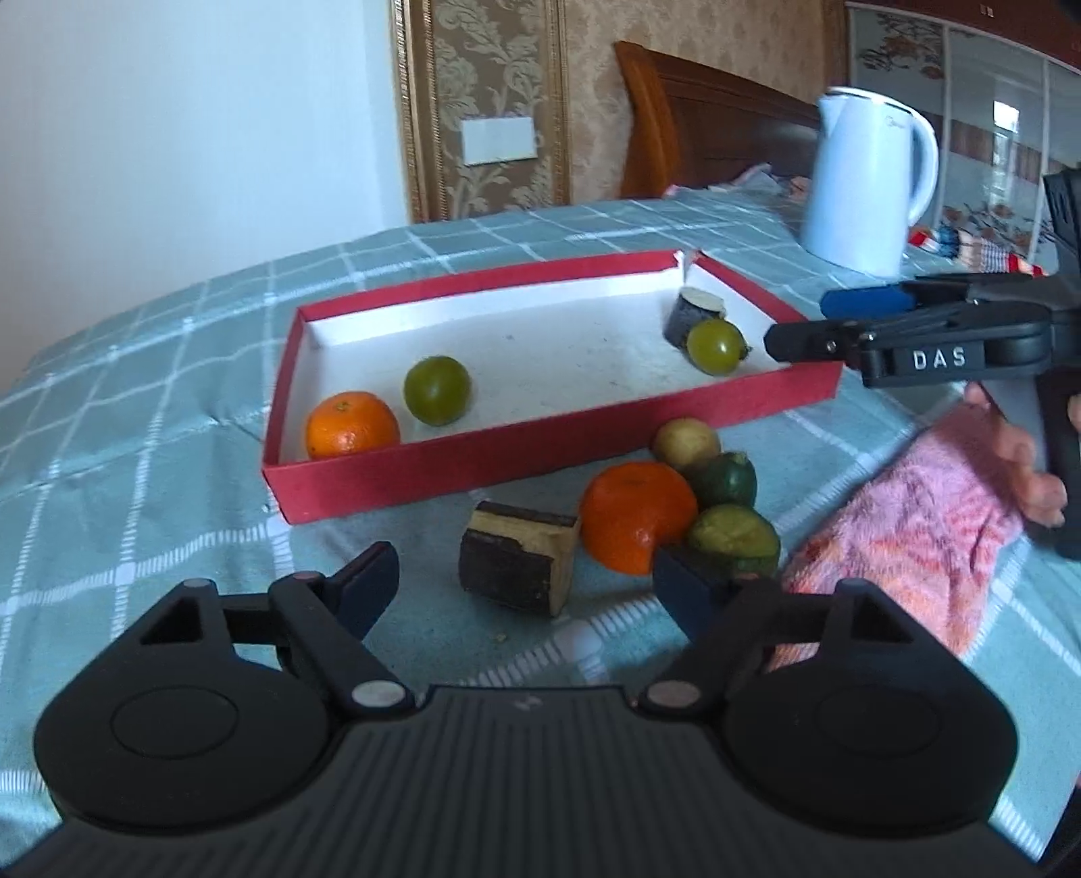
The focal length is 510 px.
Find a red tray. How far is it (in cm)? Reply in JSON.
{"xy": [473, 467], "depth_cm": 20.9}
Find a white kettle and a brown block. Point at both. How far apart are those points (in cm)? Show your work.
White kettle: pixel (872, 183), depth ~ 44.1 cm
Brown block: pixel (517, 564), depth ~ 15.3 cm
Difference in the image plane ~ 53.0 cm
Depth difference = 44.1 - 15.3 = 28.8 cm
Total distance = sqrt(difference in the image plane**2 + depth difference**2) = sqrt(53.0**2 + 28.8**2) = 60.3 cm
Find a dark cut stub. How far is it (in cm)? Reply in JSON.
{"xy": [696, 313], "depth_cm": 30.0}
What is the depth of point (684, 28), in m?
1.095
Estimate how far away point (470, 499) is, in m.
0.214
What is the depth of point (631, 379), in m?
0.291
